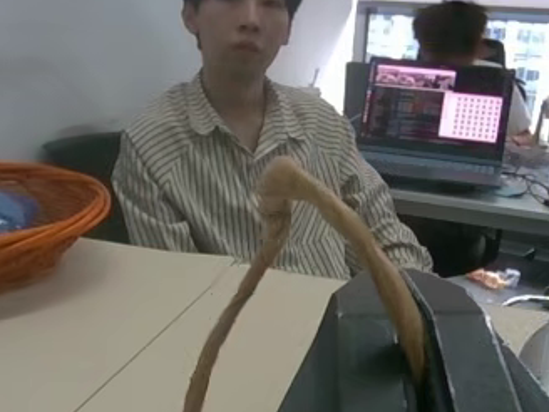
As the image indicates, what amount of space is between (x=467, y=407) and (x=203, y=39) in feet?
3.095

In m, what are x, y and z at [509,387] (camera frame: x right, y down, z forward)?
(0.024, 0.018, 0.064)

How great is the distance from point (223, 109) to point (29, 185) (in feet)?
0.965

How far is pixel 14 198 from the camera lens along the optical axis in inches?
32.12

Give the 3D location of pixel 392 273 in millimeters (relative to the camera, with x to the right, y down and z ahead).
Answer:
(14, 8, 75)

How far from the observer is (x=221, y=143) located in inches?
38.67

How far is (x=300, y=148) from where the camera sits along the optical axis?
1007mm

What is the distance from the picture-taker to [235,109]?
3.257ft

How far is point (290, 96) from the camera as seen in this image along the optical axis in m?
1.042

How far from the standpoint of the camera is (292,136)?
1004 mm

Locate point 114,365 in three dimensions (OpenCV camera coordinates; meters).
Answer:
(-0.125, 0.126, 0.522)

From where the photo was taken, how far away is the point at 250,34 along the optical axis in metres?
0.936

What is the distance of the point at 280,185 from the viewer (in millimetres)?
86

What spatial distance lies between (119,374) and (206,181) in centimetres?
49.9

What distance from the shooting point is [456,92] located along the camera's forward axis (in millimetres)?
1328
